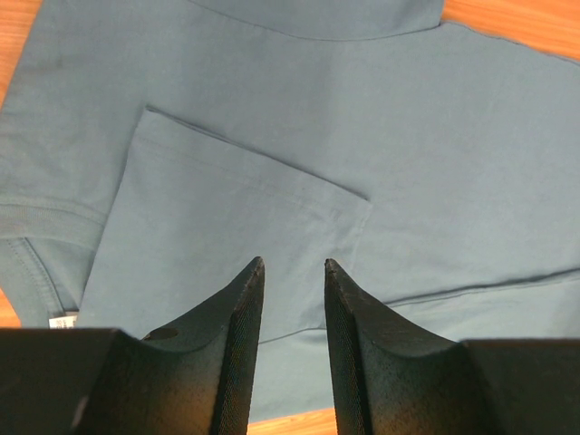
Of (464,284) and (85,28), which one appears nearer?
(85,28)

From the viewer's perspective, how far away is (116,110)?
219 millimetres

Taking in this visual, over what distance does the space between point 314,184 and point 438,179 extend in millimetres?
118

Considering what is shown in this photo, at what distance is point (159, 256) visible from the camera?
10.20 inches

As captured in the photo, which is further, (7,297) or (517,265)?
(517,265)

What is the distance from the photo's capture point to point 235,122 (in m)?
0.24

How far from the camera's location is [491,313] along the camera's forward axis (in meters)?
0.40

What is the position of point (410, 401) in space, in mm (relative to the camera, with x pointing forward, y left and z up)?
(48, -16, -25)

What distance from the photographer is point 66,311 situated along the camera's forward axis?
0.826ft

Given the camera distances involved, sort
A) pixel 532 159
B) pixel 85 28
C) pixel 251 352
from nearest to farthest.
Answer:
pixel 251 352 → pixel 85 28 → pixel 532 159

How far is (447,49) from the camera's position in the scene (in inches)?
10.75

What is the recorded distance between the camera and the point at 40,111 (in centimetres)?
20.7

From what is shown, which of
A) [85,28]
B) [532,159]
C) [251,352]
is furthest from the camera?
[532,159]

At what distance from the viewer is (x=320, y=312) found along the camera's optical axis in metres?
0.32

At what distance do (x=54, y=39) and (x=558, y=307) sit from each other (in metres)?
0.57

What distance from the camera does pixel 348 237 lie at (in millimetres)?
303

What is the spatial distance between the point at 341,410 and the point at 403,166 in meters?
0.24

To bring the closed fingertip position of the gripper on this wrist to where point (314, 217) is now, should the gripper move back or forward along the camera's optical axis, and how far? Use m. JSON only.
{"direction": "forward", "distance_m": 0.136}

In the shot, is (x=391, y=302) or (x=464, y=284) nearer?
(x=391, y=302)

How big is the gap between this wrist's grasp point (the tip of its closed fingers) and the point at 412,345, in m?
0.09

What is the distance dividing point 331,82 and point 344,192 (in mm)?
85

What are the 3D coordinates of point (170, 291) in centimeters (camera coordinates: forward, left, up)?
(27.1, 9.6, -5.5)

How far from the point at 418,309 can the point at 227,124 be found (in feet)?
0.85

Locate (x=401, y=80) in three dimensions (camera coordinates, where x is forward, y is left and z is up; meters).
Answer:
(0.271, -0.082, 0.108)

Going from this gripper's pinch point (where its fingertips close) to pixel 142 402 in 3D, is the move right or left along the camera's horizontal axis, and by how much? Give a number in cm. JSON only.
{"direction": "left", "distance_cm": 1.6}

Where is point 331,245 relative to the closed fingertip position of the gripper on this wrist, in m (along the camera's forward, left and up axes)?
(0.151, -0.031, -0.001)

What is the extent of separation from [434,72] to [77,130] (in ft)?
0.85
